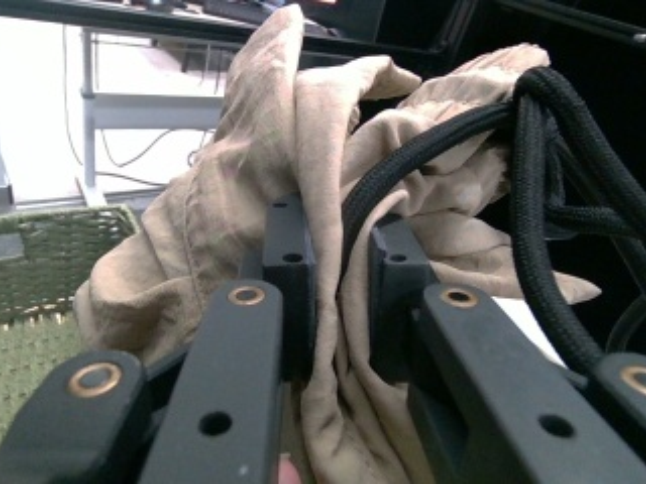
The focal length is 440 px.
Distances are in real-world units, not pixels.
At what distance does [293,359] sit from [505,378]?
4.2 cm

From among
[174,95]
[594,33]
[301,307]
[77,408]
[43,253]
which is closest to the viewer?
[77,408]

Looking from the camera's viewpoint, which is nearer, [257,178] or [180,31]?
[257,178]

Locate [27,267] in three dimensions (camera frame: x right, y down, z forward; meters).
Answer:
(-0.274, 0.023, 0.389)

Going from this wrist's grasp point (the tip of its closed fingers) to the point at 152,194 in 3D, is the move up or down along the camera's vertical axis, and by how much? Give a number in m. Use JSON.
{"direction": "up", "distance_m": 0.195}

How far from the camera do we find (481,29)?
139.3 centimetres

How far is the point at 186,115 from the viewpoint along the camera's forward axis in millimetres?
1759

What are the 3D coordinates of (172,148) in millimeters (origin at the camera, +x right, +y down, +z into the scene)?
(-753, -469, 2147)

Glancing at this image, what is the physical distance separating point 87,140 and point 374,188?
5.862ft

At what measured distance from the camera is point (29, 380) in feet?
1.18

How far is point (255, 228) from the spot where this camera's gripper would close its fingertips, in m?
0.02

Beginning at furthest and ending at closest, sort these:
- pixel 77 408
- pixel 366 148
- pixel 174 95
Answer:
pixel 174 95 → pixel 366 148 → pixel 77 408

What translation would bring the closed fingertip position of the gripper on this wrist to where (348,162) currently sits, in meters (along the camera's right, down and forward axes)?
(0.007, -0.015, 0.000)

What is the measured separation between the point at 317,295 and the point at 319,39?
1324 mm

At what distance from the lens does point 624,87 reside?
3.654 feet

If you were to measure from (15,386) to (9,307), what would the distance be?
8.4 centimetres

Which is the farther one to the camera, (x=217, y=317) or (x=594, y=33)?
(x=594, y=33)

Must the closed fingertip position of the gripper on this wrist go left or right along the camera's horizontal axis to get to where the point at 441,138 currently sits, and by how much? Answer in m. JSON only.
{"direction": "right", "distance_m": 0.029}

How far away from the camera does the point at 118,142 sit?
6.526 feet

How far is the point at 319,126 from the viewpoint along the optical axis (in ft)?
0.33

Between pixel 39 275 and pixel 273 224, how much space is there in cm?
40.0

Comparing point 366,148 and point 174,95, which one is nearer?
point 366,148

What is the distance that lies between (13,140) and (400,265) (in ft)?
6.70

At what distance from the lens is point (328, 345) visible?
9.1 cm

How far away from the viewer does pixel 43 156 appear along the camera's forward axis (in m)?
1.74

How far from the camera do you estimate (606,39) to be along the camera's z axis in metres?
1.13

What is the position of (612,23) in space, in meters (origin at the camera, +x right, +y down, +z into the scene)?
(0.686, -0.521, 1.072)
